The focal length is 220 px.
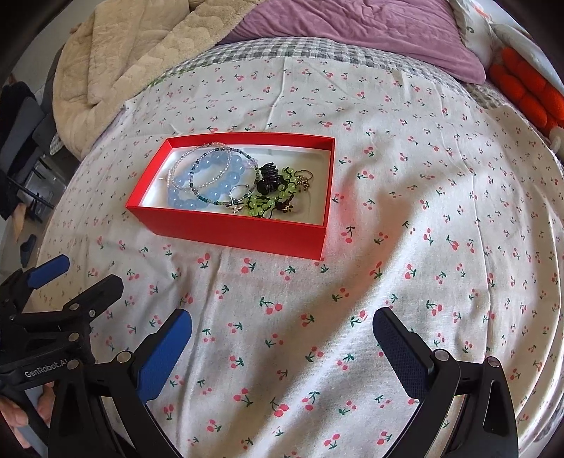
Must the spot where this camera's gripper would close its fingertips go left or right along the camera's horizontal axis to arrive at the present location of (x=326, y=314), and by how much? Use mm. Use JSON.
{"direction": "right", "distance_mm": 33}

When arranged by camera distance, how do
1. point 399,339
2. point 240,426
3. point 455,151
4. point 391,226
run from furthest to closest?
point 455,151
point 391,226
point 240,426
point 399,339

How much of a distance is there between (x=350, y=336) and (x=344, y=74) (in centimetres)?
38.4

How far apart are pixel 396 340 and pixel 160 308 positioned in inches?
7.64

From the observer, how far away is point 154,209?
0.506ft

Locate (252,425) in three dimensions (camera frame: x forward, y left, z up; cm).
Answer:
(12.5, 2.4, -13.7)

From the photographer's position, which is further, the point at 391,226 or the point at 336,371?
the point at 391,226

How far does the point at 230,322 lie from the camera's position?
171mm

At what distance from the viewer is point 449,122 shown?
233mm

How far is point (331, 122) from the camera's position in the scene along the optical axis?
23.7 centimetres

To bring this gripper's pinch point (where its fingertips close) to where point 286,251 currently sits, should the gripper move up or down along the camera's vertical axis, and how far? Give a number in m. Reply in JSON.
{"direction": "up", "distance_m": 0.034}

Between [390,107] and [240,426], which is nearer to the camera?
[240,426]

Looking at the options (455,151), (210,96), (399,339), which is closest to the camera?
(399,339)

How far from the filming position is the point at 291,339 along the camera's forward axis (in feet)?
0.53

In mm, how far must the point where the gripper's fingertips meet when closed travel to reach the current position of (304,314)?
47

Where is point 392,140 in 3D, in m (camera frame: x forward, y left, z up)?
(0.226, -0.139, 0.136)

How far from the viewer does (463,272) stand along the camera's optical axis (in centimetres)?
16.1

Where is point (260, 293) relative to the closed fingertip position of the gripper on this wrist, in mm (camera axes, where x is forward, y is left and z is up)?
(50, 20, -1)

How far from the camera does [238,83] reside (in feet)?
0.98

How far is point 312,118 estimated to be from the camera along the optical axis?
0.818 feet

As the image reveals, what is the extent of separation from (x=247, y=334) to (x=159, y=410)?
12.2 cm

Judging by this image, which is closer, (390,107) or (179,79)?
(390,107)

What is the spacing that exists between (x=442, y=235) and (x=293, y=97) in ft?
0.94

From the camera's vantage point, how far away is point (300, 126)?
243mm

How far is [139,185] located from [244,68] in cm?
29.7

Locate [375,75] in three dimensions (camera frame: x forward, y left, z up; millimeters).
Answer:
(260, -159, 295)

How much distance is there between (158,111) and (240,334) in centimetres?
40.4
